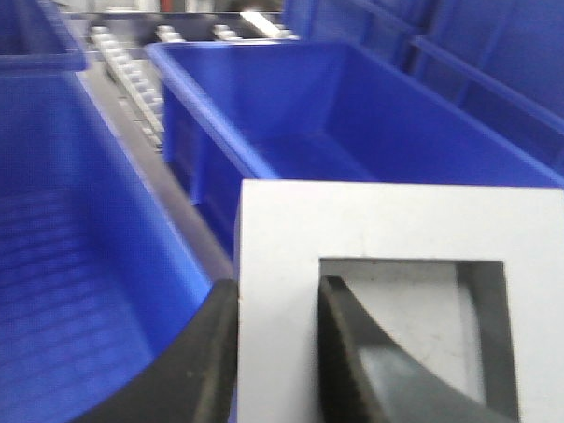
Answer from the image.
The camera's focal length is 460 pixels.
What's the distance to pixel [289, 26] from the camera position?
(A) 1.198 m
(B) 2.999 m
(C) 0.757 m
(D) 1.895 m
(A) 1.198 m
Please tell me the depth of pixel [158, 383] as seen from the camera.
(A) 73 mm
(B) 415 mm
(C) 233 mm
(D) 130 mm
(A) 73 mm
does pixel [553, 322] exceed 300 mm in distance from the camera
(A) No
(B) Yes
(A) No
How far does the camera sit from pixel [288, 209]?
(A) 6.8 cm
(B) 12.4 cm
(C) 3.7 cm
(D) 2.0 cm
(B) 12.4 cm
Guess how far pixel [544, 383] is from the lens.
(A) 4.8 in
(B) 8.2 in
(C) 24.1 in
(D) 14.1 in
(A) 4.8 in
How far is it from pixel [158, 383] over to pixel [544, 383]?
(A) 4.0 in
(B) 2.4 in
(A) 4.0 in
